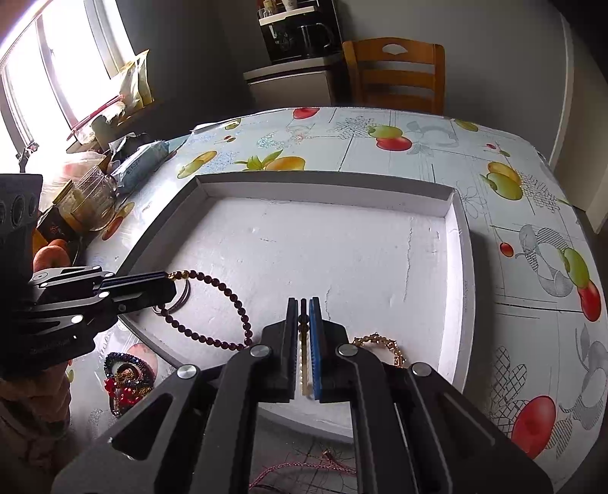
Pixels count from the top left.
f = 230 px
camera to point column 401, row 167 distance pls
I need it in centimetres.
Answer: I'd estimate 25.3 centimetres.
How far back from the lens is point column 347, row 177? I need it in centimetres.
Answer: Roughly 20.3 centimetres.
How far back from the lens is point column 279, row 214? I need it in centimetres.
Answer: Close to 23.9 centimetres.
